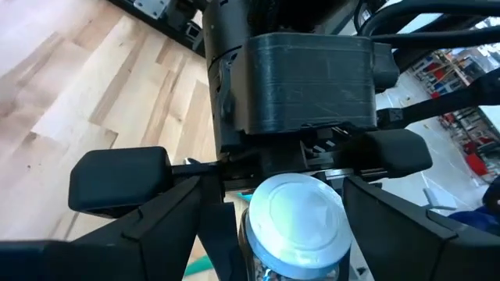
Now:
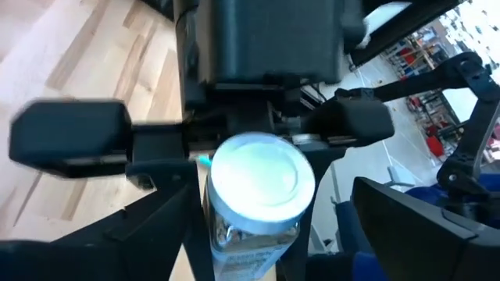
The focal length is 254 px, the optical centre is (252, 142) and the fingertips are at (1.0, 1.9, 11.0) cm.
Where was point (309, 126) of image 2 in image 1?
[342, 160]
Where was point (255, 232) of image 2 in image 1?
[293, 277]
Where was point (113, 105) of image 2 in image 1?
[156, 151]
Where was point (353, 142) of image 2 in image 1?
[387, 174]
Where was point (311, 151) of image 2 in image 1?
[344, 186]
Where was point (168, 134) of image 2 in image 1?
[205, 176]
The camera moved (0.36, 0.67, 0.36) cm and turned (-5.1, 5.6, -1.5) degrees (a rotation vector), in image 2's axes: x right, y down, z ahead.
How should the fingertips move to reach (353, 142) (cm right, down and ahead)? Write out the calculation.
Match in image 1: (387, 174)
Lens distortion: small, but there's too little parallax to triangulate reliably
Depth ≈ 15.1 cm
Right of the camera = (x - centre x) * depth / focal length = (353 - 252) * 15.1 / 254 = 6.0 cm
Down from the camera = (y - centre y) * depth / focal length = (142 - 142) * 15.1 / 254 = 0.0 cm
Offset = (right, down, depth) - fingertips = (6.0, 0.0, 15.1) - (1.0, 1.9, 11.0) = (5.0, -1.9, 4.1) cm
Between the fingers? no
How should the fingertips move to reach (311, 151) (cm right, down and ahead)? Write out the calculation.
Match in image 1: (344, 186)
Lens distortion: small
Without the rotation = (344, 186) rotated by (5.1, -5.6, 1.5) degrees = (315, 164)
Shift in y = 164 - 151 = 13 px
Pixels from centre = 164 - 142 = 22 px
Depth = (focal length * move down - pixels from centre * move ahead) / shift = (254 * 0.67 - 22 * 0.36) / 13 = (170.18 - 7.92) / 13 = 162.26 / 13 = 12.5 cm
Right of the camera = (x - centre x) * depth / focal length = (311 - 252) * 12.5 / 254 = 2.9 cm
Down from the camera = (y - centre y) * depth / focal length = (151 - 142) * 12.5 / 254 = 0.4 cm
Offset = (right, down, depth) - fingertips = (2.9, 0.4, 12.5) - (1.0, 1.9, 11.0) = (1.9, -1.5, 1.5) cm
Between the fingers? no
